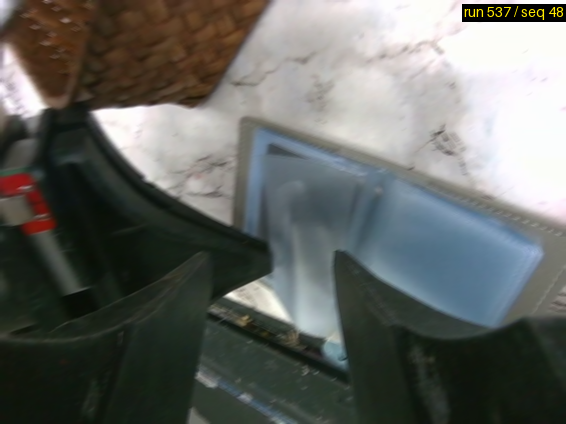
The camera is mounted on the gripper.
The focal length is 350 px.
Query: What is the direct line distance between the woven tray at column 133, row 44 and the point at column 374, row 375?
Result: 13.6 centimetres.
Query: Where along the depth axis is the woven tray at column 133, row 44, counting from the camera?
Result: 12.8 centimetres.
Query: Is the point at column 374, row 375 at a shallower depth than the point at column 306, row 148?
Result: Yes.
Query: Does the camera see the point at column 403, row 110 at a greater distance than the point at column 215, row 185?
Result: No.
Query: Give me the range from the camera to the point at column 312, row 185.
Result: 17.4 centimetres.
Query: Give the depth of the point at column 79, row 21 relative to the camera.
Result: 17.2 centimetres.
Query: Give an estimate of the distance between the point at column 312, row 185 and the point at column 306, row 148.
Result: 1.8 centimetres.
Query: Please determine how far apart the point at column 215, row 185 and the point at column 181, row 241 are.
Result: 7.7 centimetres.
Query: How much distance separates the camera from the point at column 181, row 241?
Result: 15.5 centimetres.
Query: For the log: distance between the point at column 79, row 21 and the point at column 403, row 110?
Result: 16.4 centimetres.
